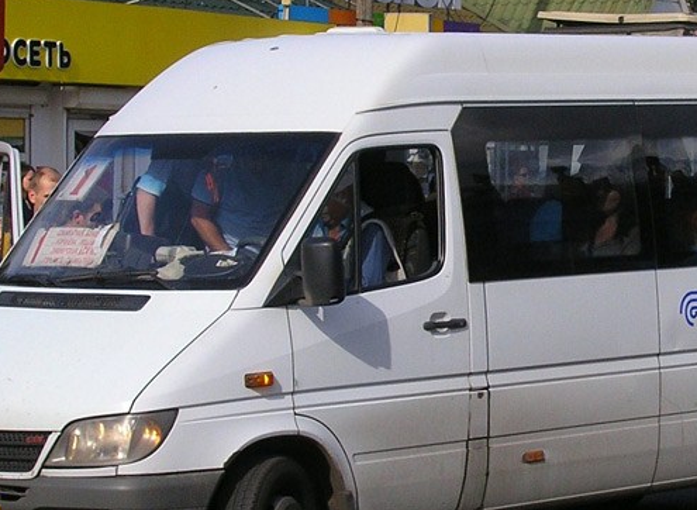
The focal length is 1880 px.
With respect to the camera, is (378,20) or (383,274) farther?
(378,20)

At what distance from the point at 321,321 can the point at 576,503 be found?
5.57 feet

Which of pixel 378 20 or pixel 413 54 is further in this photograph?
pixel 378 20

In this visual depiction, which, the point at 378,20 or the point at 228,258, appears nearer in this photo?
the point at 228,258

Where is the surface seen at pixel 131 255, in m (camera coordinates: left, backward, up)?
(0.90, -7.90, 0.00)

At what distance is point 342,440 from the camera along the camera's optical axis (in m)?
7.71

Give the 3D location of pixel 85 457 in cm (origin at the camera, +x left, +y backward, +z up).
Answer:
(99, -725, -76)

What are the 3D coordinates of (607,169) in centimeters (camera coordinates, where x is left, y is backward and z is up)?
(-121, -875, 40)

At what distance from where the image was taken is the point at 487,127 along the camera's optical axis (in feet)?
27.4

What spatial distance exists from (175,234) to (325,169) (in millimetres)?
678

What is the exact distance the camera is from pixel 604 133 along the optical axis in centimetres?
878

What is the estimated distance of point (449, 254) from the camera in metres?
8.10

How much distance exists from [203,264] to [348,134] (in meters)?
0.83

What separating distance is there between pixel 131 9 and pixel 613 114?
1467cm

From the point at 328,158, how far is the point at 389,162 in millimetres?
311

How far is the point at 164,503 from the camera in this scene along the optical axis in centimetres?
724

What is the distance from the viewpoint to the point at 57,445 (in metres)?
7.27

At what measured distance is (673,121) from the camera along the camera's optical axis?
905 centimetres

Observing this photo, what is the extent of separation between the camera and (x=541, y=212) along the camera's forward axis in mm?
8449

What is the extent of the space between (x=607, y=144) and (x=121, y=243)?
7.71 ft

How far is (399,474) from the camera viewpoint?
7922 mm
